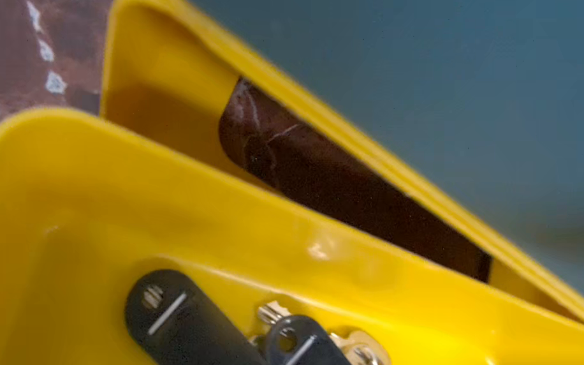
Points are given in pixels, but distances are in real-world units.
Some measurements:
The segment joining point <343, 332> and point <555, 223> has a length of 86 mm.
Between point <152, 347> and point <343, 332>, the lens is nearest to point <152, 347>.
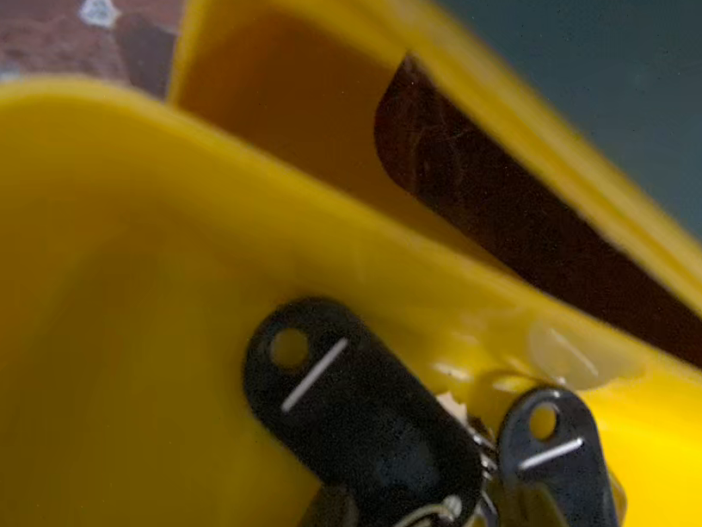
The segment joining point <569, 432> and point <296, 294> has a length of 61 mm.
